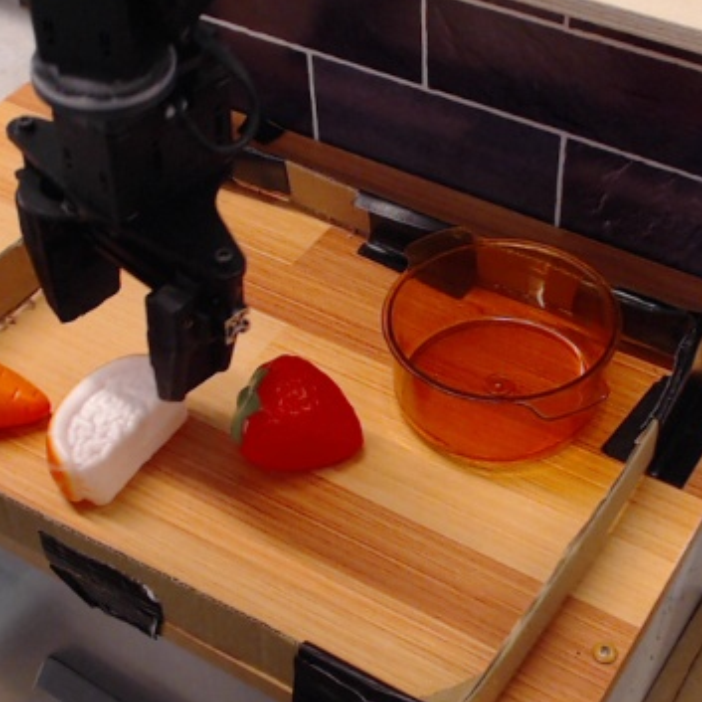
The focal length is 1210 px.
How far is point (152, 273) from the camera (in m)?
0.377
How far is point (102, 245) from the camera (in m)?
0.389
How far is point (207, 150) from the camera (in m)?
0.370
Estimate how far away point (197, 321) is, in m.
0.369
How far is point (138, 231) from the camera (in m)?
0.358
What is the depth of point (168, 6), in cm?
31.7
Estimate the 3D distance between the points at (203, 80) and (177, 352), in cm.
8.3
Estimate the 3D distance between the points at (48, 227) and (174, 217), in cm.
5.4
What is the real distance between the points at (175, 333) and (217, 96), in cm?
7.2
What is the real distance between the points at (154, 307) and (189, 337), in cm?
1.4
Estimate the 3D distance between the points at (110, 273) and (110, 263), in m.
0.004
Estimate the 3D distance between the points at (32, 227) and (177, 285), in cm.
6.5
